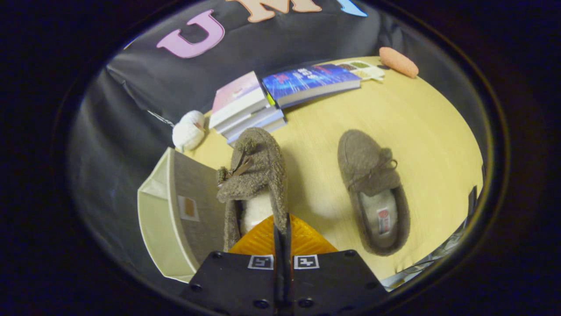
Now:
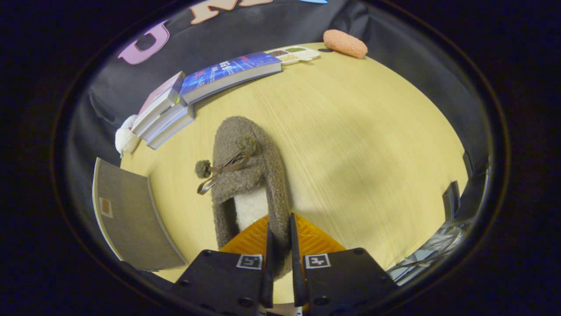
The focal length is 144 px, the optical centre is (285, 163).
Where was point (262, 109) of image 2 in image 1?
[361, 122]
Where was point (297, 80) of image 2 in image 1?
[378, 99]
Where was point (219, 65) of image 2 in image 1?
[299, 72]
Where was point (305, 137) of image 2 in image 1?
[399, 150]
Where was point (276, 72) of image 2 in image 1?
[356, 88]
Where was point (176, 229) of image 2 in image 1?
hidden
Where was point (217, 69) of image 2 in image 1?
[301, 76]
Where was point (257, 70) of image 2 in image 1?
[344, 84]
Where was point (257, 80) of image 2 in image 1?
[343, 93]
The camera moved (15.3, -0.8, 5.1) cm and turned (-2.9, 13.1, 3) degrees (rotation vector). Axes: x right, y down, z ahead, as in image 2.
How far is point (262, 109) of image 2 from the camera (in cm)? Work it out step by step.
In image 1: (361, 122)
Lens distortion: too large to triangulate
Depth ≈ 27.6 cm
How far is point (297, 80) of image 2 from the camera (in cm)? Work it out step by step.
In image 1: (378, 99)
Lens distortion: too large to triangulate
Depth ≈ 30.4 cm
